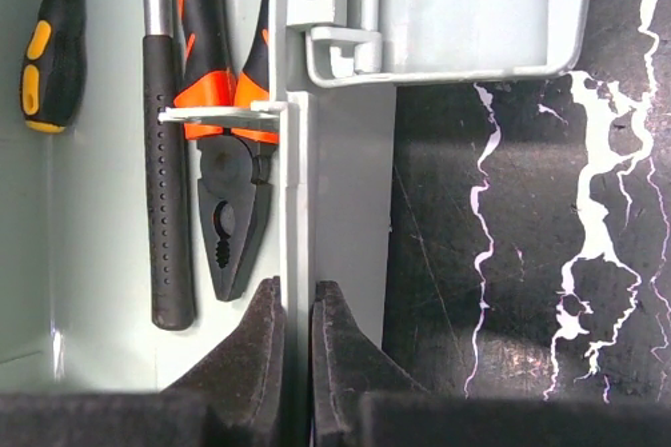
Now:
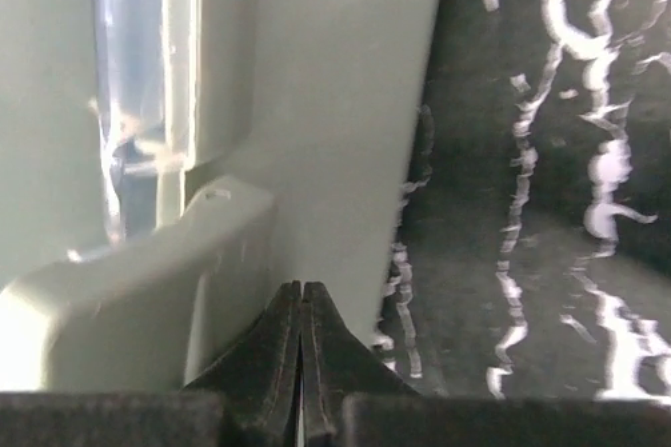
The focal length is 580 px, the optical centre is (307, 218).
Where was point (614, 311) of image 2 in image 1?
[582, 84]
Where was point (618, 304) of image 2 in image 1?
[585, 76]
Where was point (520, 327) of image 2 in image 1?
[495, 134]
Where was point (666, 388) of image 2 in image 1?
[637, 143]
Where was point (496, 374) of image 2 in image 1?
[473, 195]
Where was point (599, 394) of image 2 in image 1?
[577, 175]
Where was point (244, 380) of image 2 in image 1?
on the gripper
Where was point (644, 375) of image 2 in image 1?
[616, 138]
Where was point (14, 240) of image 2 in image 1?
out of view
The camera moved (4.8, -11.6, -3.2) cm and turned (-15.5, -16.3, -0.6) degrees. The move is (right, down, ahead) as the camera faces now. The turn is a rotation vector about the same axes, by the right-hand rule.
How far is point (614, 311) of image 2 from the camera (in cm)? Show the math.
Match in image 1: (582, 84)
Lens distortion: small
Without the rotation = (582, 84) rotated by (15.5, 16.3, 0.6) degrees = (883, -148)
Shift in y = -148 − 311 = -459 px
Pixels from centre = -148 − 218 = -366 px
Depth = (focal length × move down − pixels from centre × move ahead) / shift = (580 × (-11.6) − (-366) × (-3.2)) / (-459) = (-6728 − 1171.2) / (-459) = -7899.2 / (-459) = 17.2 cm
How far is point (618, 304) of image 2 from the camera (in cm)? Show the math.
Match in image 1: (585, 76)
Lens distortion: small
Without the rotation = (585, 76) rotated by (15.5, 16.3, 0.6) degrees = (891, -161)
Shift in y = -161 − 304 = -465 px
Pixels from centre = -161 − 218 = -379 px
Depth = (focal length × move down − pixels from centre × move ahead) / shift = (580 × (-11.6) − (-379) × (-3.2)) / (-465) = (-6728 − 1212.8) / (-465) = -7940.8 / (-465) = 17.1 cm
